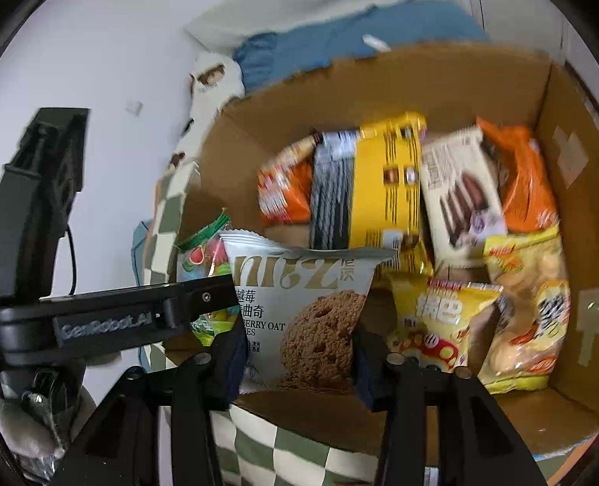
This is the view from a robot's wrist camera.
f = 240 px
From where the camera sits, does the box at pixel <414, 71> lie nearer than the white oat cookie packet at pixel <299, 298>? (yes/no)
No.
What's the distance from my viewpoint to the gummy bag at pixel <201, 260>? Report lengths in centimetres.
~13.8 cm.
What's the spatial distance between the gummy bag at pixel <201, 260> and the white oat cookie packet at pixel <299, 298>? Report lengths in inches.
~2.9 in.
